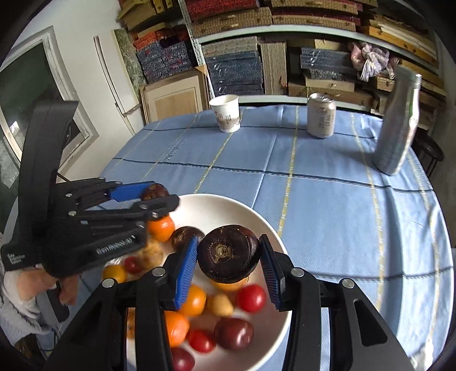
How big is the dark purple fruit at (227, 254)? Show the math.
Actual size ≈ 4.3 cm
Opposite edges: (202, 271), (256, 236)
Apparent size = √((256 − 202)² + (271 − 236)²) = 64 px
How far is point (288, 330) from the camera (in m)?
0.14
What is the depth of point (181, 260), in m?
0.09
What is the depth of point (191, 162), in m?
0.38
